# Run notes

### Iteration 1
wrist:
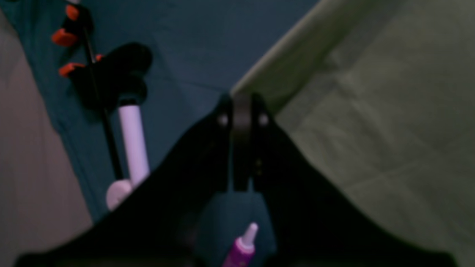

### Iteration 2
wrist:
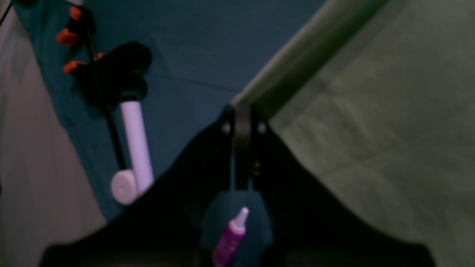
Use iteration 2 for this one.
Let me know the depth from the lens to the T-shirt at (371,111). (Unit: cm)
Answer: 12.0 cm
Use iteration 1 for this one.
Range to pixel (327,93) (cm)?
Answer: 13.7 cm
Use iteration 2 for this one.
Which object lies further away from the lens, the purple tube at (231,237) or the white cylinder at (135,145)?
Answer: the white cylinder
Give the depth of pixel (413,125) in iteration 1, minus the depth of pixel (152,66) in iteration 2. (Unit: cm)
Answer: -6.9 cm
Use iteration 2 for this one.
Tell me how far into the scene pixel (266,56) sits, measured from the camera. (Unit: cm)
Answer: 14.3 cm
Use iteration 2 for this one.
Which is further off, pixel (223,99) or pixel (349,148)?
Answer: pixel (223,99)
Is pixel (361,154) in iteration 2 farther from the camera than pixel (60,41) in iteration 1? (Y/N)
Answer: N
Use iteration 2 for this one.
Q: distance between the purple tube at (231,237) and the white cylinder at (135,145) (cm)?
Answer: 11.6 cm
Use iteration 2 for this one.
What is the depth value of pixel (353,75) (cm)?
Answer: 12.2 cm
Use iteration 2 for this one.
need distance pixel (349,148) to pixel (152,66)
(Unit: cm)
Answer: 17.9 cm
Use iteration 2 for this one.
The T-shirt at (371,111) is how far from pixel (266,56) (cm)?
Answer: 7.7 cm
